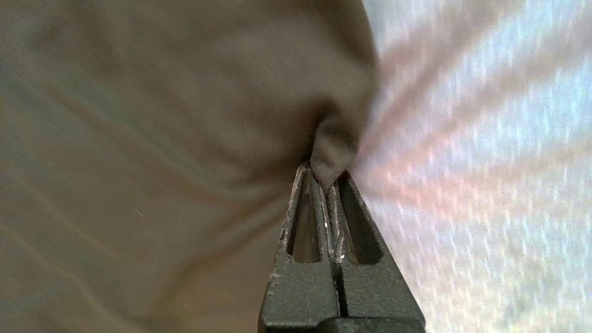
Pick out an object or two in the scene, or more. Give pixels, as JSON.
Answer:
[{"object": "garment", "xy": [138, 139]}, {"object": "sheet", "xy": [485, 184]}]

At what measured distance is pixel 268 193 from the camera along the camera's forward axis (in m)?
0.141

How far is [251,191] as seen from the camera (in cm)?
14.2
